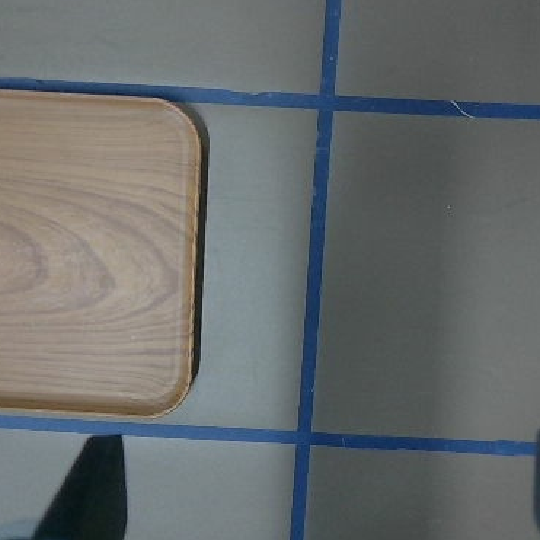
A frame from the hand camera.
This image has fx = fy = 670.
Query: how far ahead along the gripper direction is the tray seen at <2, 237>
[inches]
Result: 12.3 in.
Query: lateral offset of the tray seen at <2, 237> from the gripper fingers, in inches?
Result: Left 8.0 in.
